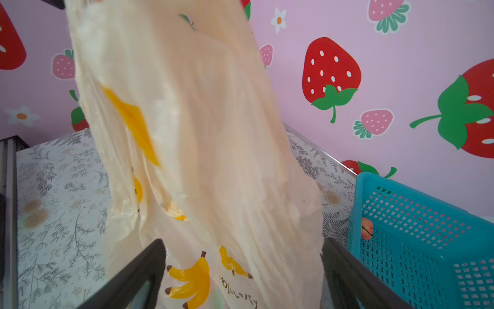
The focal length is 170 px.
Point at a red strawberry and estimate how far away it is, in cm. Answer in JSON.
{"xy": [332, 76], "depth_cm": 48.9}
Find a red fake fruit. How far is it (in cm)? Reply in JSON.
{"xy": [368, 225], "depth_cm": 37.0}
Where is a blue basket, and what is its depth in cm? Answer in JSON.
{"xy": [428, 251], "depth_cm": 37.6}
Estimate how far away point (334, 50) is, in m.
0.459
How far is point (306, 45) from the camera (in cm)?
51.1
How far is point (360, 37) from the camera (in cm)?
40.8
